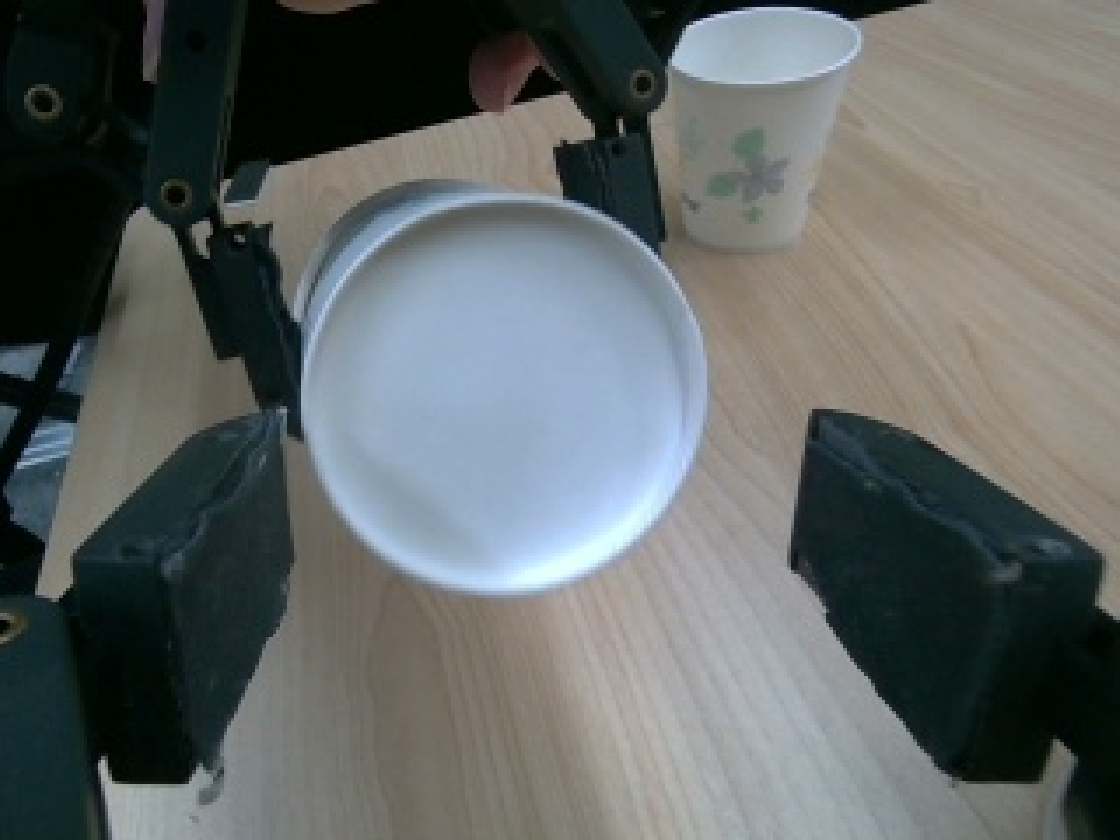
**Quick one: depth of the white paper cup near x=505, y=386? Reply in plain English.**
The white paper cup near x=505, y=386 sits 0.106 m from the camera.

**Determine the physical width of the white paper cup near x=505, y=386. Reply in plain English.**
For the white paper cup near x=505, y=386, the width is 0.055 m.

